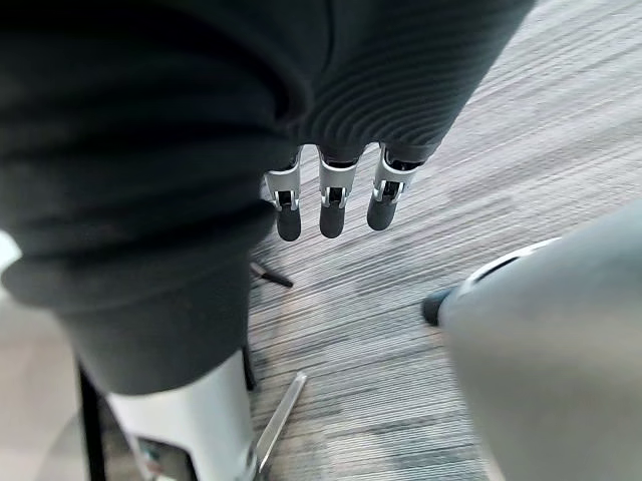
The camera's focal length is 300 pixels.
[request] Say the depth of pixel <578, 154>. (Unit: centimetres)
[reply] 49.9 cm
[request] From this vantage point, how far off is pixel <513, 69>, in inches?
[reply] 21.9 in
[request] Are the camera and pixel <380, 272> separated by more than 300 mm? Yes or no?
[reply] yes
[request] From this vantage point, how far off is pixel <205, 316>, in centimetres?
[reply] 6.1 cm
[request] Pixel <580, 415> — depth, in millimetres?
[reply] 141 mm
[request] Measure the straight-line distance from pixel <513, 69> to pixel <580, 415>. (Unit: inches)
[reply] 25.1 in
